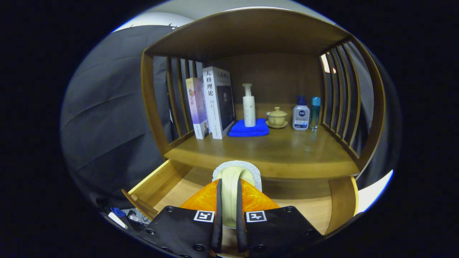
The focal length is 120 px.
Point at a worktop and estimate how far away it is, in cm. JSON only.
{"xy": [286, 153], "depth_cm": 26.4}
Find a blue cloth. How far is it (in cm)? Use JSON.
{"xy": [249, 129], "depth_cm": 38.5}
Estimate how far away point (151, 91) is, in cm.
24.6
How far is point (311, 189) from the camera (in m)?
0.24
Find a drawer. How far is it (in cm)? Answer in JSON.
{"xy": [157, 185], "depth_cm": 25.3}
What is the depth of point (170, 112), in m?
0.82
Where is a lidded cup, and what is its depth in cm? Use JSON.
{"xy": [277, 117], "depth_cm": 39.3}
